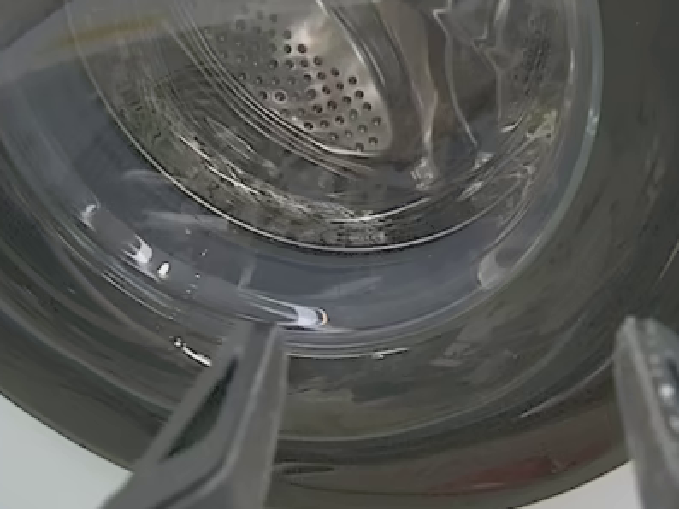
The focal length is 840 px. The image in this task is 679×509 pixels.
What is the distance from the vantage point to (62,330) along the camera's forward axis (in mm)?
485

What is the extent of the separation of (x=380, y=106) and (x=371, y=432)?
0.579 feet

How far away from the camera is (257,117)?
1.570 feet

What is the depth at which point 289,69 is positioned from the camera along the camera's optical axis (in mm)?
461

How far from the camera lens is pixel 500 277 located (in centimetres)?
41.9

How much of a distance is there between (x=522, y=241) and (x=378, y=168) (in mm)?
101

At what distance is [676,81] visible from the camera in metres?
0.32

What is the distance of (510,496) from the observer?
1.434ft

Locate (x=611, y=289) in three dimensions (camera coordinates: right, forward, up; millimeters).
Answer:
(123, 371, -16)

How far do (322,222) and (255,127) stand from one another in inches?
2.54

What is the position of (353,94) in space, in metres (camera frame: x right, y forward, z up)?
(0.008, 0.456, 0.085)

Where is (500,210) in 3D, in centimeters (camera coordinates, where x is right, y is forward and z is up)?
(8.1, 42.0, 2.2)

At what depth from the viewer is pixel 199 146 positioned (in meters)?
0.49

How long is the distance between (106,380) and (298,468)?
120 mm

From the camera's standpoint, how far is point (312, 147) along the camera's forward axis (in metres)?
0.48

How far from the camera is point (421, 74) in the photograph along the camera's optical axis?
1.435 feet
